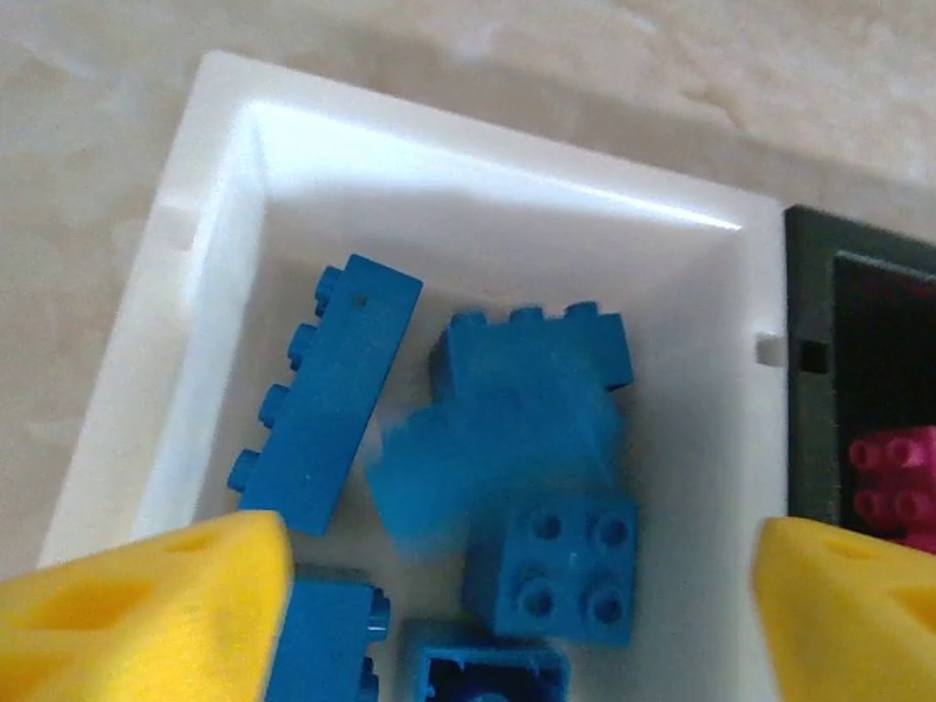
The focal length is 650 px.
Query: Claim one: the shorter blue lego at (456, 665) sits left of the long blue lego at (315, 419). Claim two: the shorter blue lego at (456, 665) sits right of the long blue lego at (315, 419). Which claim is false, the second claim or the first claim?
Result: The first claim.
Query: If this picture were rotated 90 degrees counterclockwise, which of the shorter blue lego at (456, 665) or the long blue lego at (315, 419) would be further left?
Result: The long blue lego.
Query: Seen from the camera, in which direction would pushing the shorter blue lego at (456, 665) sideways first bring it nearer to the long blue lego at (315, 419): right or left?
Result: Left.
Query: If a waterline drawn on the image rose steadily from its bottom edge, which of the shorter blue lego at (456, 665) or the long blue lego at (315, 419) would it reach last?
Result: The long blue lego.
